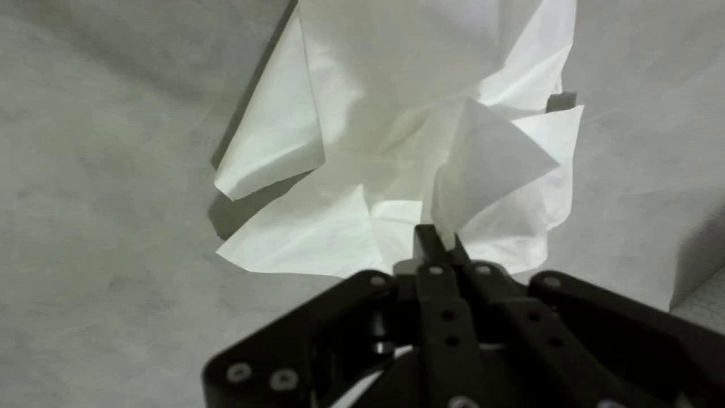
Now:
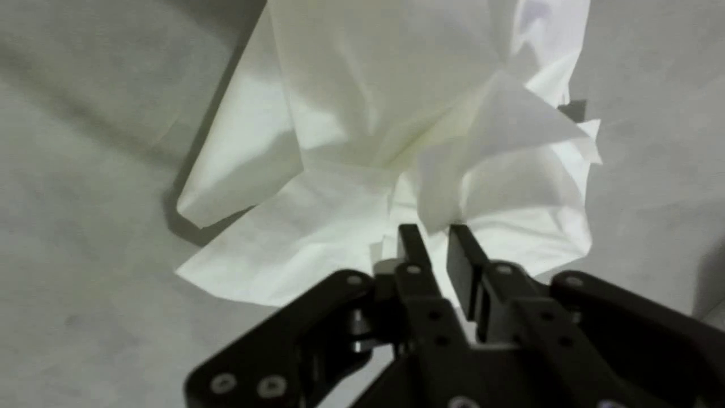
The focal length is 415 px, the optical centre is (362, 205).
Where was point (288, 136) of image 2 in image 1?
[312, 122]
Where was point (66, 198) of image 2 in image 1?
[116, 173]
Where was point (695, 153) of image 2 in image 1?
[674, 146]
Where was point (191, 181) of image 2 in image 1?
[225, 160]
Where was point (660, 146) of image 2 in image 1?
[642, 138]
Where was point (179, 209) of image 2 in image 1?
[215, 184]
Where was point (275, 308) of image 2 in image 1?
[293, 278]
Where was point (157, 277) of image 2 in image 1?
[190, 246]
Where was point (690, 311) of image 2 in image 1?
[670, 296]
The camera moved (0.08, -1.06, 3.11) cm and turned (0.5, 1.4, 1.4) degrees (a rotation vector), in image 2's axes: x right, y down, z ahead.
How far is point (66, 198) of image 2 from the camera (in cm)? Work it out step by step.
Match in image 1: (116, 173)
Lens distortion: small
With the camera's turn undone = (116, 173) rotated by (-0.5, -1.4, -1.4) degrees = (102, 182)
Parallax in x = 102 - 66 = 36 px
Pixels from centre = 102 - 362 = -260 px
Depth = (focal length × move right - pixels from centre × move ahead) / parallax = (415 × 0.08 - (-260) × 3.11) / 36 = (33.2 - (-808.6)) / 36 = 841.8 / 36 = 23.4 cm
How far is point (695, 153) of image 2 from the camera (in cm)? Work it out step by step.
Match in image 1: (674, 146)
Lens distortion: small
With the camera's turn undone = (674, 146) rotated by (-0.5, -1.4, -1.4) degrees = (657, 143)
Parallax in x = 657 - 695 = -38 px
Pixels from centre = 657 - 362 = 295 px
Depth = (focal length × move right - pixels from centre × move ahead) / parallax = (415 × 0.08 - 295 × 3.11) / (-38) = (33.2 - 917.45) / (-38) = -884.25 / (-38) = 23.3 cm
